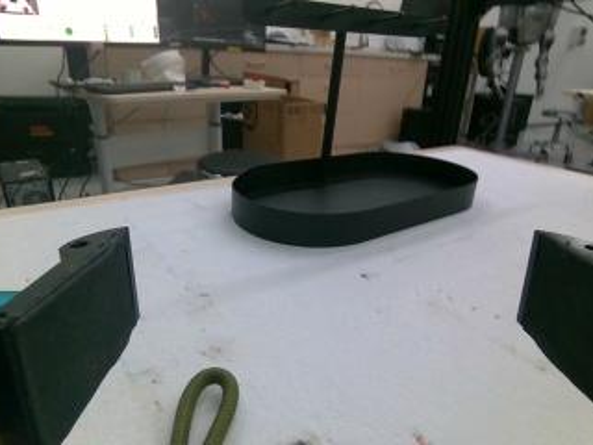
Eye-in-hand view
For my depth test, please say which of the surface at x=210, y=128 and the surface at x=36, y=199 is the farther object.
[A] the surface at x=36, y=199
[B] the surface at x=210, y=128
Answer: [B]
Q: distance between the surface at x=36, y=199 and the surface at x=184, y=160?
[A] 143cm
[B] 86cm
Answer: [B]
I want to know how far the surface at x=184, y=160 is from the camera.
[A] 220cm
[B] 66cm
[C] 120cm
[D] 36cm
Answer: [A]
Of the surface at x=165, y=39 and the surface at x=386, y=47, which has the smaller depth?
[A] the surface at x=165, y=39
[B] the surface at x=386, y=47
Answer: [A]
